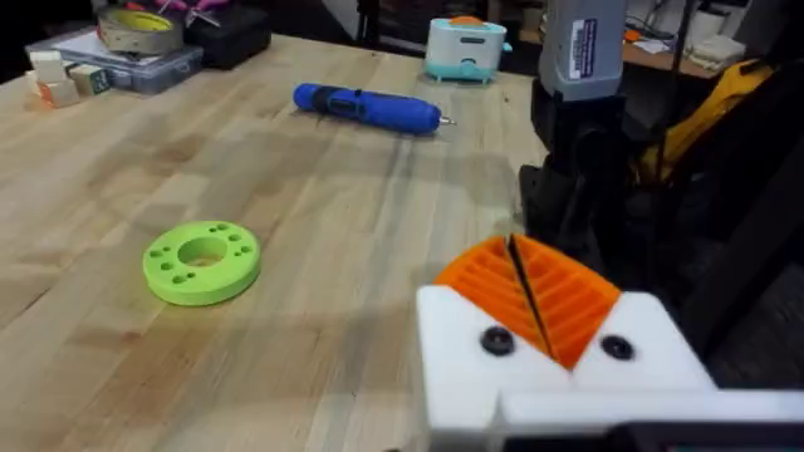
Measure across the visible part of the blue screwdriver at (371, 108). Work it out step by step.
Real span ~ 23.4 cm
Endpoints: (292, 97), (454, 121)
Apparent span = sqrt((454 - 292)**2 + (121 - 97)**2) = 164 px
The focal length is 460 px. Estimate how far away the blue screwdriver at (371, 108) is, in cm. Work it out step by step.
Distance = focal length * real span / apparent span = 460 * 23.4 / 164 = 65.6 cm
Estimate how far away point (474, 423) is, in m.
0.092
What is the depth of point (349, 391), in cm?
31.0
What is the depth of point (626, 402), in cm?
8.7
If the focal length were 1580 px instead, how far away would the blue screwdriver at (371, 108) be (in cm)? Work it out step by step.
Distance = focal length * real span / apparent span = 1580 * 23.4 / 164 = 225.4 cm
